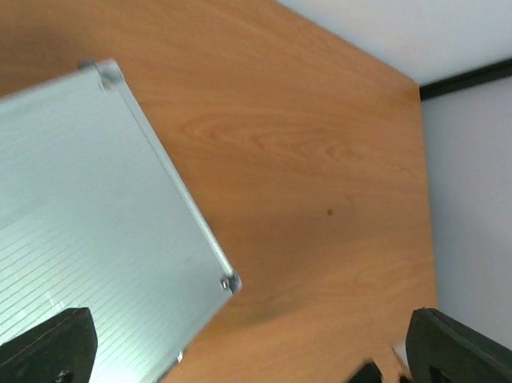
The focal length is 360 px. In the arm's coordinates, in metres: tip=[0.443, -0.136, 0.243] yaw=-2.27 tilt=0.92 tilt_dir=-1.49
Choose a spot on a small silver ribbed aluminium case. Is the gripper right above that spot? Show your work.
Small silver ribbed aluminium case: pixel (80, 217)
Spot straight below the gripper: (63, 290)
Gap right in the picture: about 0.005 m
Gap up in the picture: about 0.045 m
Picture right, in the arm's axes = (cos(yaw), sin(yaw)) = (cos(-2.27), sin(-2.27)) = (-0.644, -0.765)
Picture up, in the arm's axes = (-sin(yaw), cos(yaw)) = (0.765, -0.644)
Move = gap right * picture right + gap up * picture up = 0.005 * (-0.644, -0.765) + 0.045 * (0.765, -0.644) = (0.031, -0.033) m
Target = tip + move = (0.443, -0.136) + (0.031, -0.033) = (0.474, -0.169) m
Distance to move = sqrt(0.031^2 + (-0.033)^2) = 0.045 m
Lined up (within 0.02 m)? 0.045 >= 0.02, so no
